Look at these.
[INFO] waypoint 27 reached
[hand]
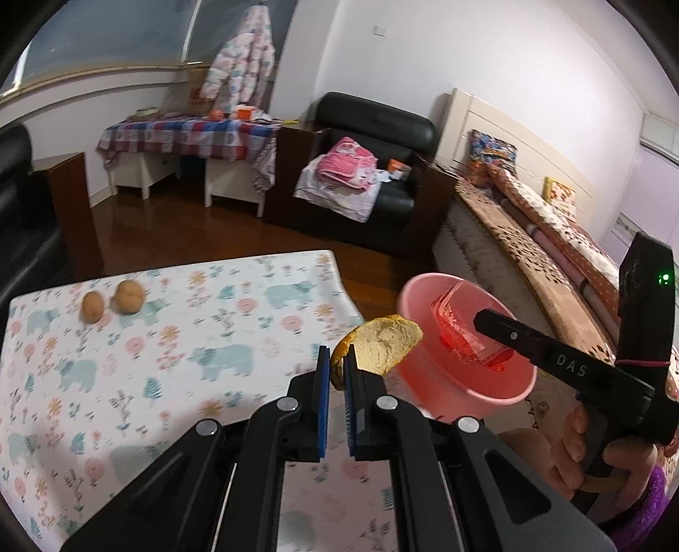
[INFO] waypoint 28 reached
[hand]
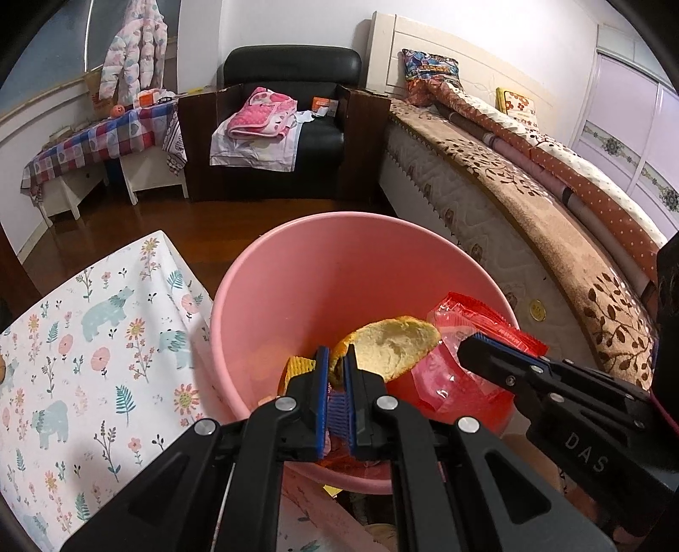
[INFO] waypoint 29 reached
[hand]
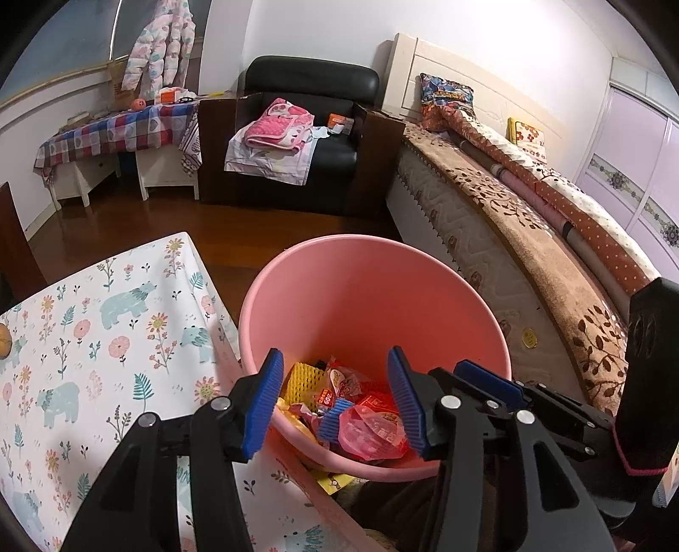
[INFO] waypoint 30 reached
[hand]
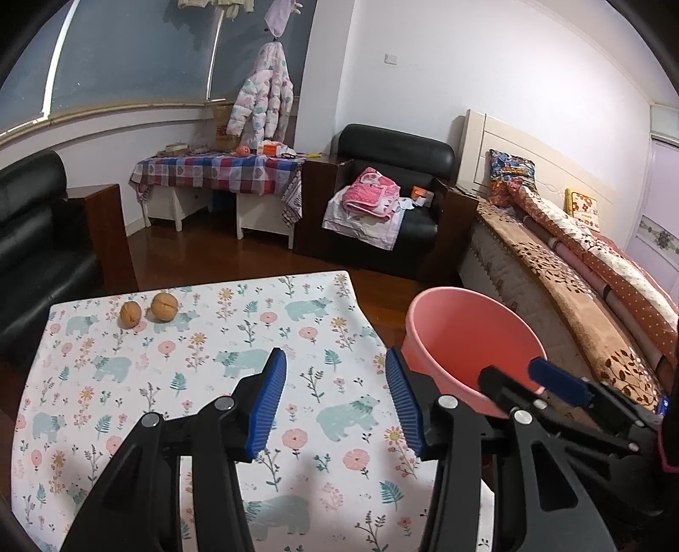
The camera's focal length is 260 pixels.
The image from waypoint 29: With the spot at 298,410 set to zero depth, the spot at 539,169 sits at 0.30 m.
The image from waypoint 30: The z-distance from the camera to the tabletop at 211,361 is 0.26 m.
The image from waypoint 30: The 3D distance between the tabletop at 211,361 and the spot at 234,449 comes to 0.23 m.
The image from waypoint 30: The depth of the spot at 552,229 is 0.84 m.
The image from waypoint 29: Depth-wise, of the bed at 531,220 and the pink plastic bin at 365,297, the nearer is the pink plastic bin.
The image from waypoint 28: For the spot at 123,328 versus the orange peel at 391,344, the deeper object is the spot at 123,328.
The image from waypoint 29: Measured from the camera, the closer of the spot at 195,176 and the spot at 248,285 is the spot at 248,285.
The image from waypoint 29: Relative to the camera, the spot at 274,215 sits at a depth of 1.18 m.
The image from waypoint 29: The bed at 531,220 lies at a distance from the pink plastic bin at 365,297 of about 0.56 m.
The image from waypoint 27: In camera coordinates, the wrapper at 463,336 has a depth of 0.21 m.
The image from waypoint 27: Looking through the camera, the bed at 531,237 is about 0.87 m away.
